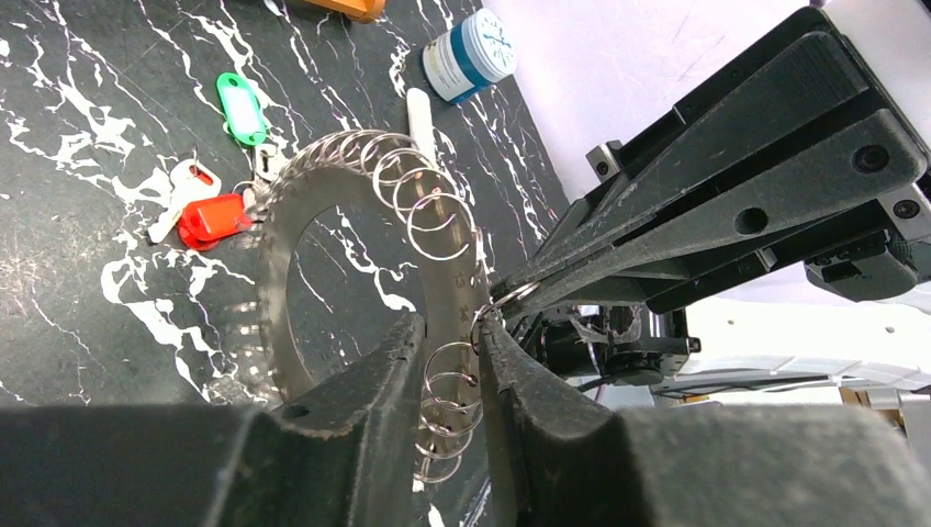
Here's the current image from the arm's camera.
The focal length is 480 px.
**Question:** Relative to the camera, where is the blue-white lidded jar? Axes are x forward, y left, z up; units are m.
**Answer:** [0.433, -0.014, 0.194]

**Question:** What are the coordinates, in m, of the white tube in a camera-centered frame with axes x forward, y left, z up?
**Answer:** [0.429, 0.030, 0.143]

